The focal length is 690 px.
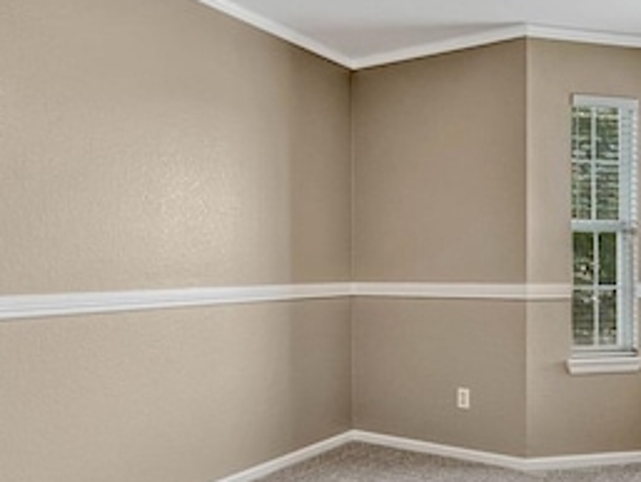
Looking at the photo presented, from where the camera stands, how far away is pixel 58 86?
9.29ft

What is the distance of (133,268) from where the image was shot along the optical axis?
3.09 metres

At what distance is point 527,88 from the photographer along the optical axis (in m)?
3.78

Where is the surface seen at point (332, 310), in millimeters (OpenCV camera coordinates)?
(95, 451, 4290)

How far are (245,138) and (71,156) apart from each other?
1.04m

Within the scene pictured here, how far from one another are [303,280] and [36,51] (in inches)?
74.0

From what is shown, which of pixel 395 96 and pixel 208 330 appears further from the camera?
pixel 395 96

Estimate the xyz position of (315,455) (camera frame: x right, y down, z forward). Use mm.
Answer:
(-16, 1288, 4018)

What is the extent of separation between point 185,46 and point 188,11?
168mm

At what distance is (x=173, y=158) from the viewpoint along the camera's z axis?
328cm

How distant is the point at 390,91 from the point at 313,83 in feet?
1.66

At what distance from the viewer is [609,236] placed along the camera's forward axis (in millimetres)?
3874

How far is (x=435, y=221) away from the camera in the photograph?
410 centimetres

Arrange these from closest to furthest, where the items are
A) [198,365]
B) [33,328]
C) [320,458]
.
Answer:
[33,328]
[198,365]
[320,458]

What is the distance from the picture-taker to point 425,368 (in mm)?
4104

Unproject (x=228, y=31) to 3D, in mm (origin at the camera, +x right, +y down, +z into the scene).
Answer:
(-445, -1041, 3603)

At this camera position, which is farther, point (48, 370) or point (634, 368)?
point (634, 368)

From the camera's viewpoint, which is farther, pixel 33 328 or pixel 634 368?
pixel 634 368

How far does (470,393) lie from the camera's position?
391 centimetres

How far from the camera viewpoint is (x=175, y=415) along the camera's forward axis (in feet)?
10.6

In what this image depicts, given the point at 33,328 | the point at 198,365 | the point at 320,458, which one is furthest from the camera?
the point at 320,458

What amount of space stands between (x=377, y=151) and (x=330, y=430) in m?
1.78

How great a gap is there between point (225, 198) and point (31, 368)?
1279 millimetres
